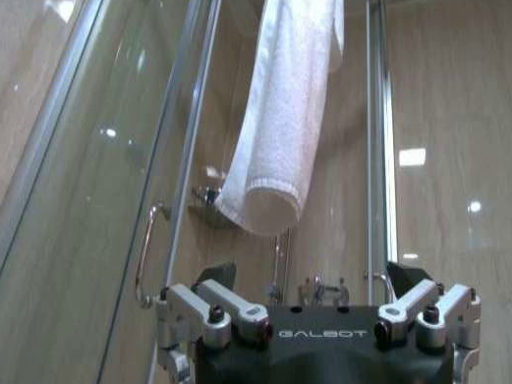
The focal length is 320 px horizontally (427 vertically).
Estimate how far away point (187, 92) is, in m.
0.754
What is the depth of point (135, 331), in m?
0.571
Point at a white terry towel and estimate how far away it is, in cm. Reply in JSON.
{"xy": [263, 194], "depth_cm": 56.8}
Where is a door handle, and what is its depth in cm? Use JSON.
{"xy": [145, 300], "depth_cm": 58.4}
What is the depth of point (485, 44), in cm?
154.4
